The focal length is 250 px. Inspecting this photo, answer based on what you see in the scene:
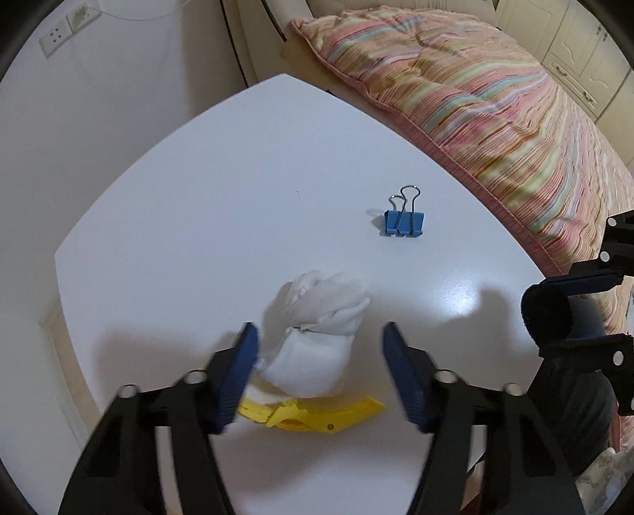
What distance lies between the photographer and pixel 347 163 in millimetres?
182

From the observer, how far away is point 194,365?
0.13 m

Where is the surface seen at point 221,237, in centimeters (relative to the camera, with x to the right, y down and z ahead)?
(-6.5, -1.4, 15.9)

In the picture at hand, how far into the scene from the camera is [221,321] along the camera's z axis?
5.45 inches

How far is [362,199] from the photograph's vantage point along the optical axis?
0.555 feet

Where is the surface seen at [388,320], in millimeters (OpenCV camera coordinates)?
(42, 37, 139)

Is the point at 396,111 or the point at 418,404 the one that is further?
the point at 396,111

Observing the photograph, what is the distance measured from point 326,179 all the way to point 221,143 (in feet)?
0.34

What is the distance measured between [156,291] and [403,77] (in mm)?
482

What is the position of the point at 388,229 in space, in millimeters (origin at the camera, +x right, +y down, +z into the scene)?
(47, -18, 156)

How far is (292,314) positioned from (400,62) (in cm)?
49.3

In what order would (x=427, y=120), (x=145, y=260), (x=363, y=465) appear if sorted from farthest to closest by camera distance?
(x=427, y=120)
(x=145, y=260)
(x=363, y=465)

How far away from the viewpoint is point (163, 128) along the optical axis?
60.3 centimetres

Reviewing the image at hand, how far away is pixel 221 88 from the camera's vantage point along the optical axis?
639mm

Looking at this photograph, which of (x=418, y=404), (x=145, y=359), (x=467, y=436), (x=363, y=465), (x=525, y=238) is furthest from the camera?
(x=525, y=238)

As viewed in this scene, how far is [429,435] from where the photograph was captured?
0.362ft

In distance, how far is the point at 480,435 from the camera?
10.6cm

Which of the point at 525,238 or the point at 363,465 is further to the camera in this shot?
the point at 525,238

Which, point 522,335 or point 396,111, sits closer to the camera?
point 522,335

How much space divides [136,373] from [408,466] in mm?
189

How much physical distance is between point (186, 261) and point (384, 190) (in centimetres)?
14.9

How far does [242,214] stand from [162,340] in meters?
0.10

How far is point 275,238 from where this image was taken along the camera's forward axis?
158 millimetres
